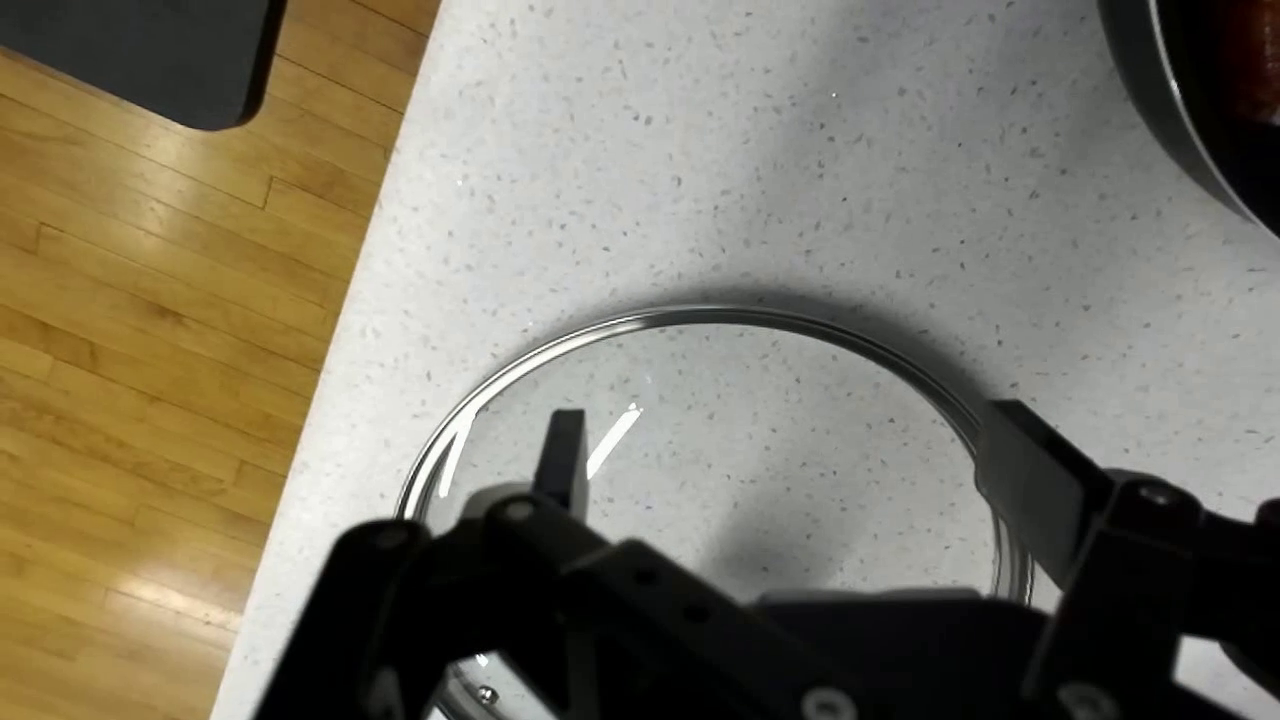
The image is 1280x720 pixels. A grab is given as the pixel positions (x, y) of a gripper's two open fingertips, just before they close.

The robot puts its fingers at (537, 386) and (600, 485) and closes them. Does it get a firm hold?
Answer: No

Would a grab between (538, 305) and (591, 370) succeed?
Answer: Yes

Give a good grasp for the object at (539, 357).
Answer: [[502, 336], [538, 391]]

